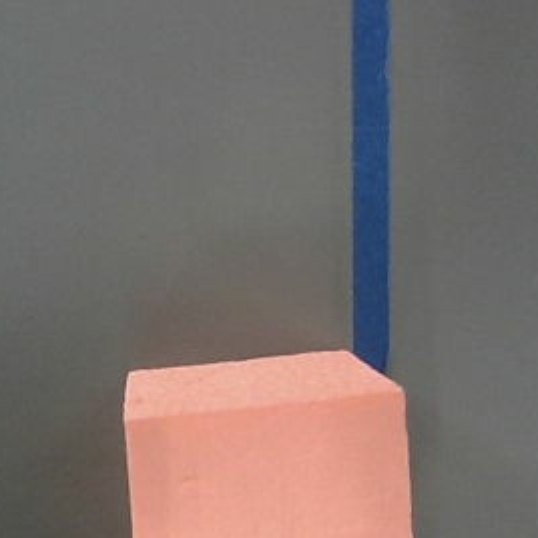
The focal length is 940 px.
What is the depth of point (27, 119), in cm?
24.1
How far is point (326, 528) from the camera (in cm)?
19.7
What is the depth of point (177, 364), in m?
0.252
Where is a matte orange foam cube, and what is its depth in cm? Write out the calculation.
Pixel: (270, 462)
Edges: (134, 533), (410, 514)
Size in pixels = √((410 − 134)² + (533 − 514)²) = 277 px
Actual size ≈ 5.8 cm
Depth = focal length × actual size ÷ size in pixels = 940 × 5.8 ÷ 277 = 19.7 cm
